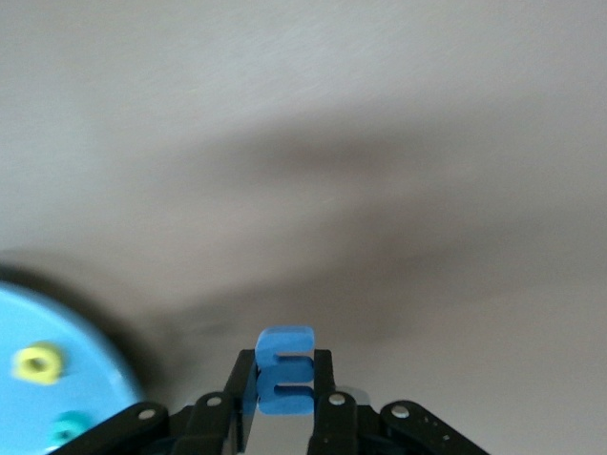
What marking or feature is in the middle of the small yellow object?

It has a darker round spot, like a hole, in its middle.

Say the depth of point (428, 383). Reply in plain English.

Roughly 23.2 cm from the viewpoint.

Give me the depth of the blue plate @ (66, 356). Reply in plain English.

It's 22.6 cm away.

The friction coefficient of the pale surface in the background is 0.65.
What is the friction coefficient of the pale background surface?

0.65

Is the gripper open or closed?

Closed around an object

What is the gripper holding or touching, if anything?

It is holding a blue, S-shaped piece between its black fingers.

